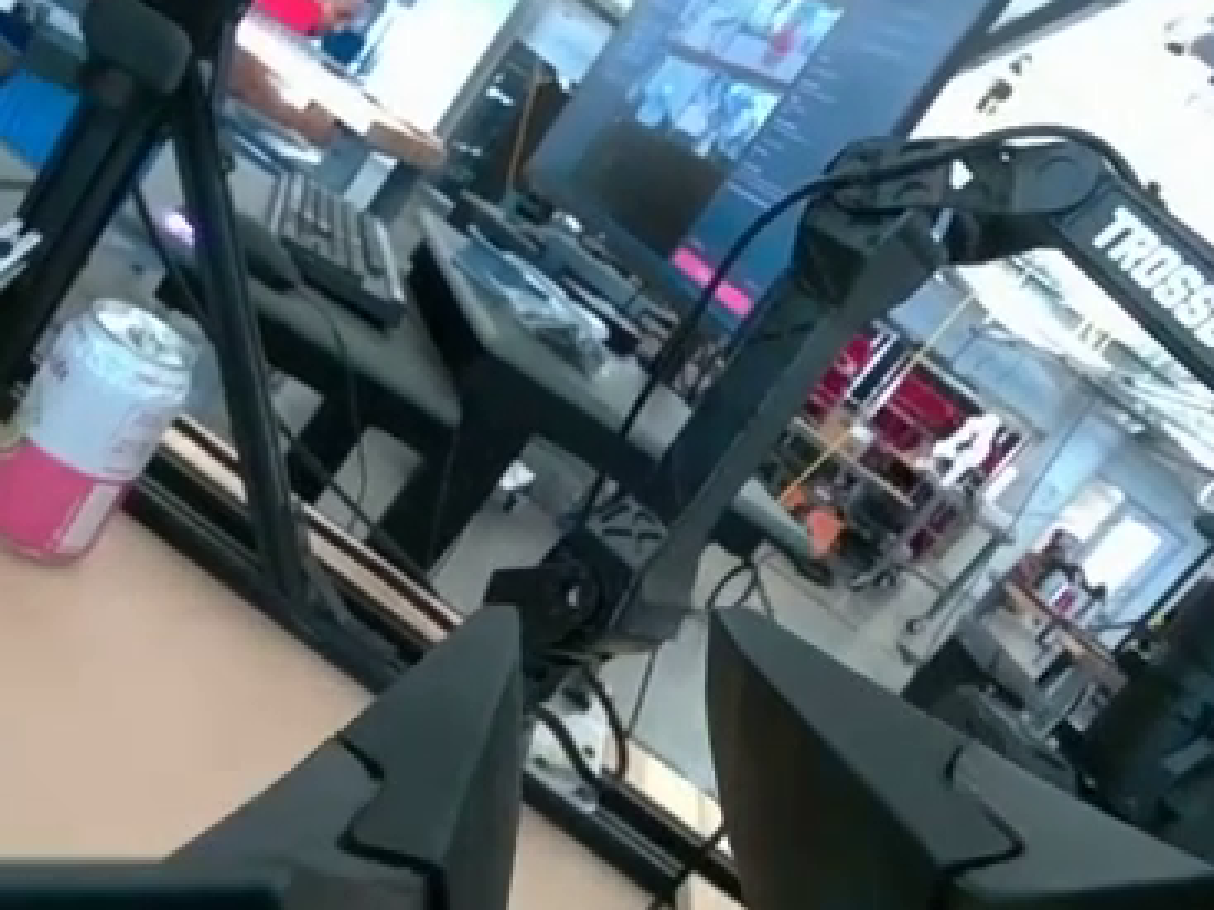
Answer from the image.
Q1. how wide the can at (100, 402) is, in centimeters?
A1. About 6.3 cm, judging by the image.

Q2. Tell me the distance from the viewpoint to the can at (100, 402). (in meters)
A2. Maybe 0.494 m.

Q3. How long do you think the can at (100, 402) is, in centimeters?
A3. It's about 13.1 cm long.

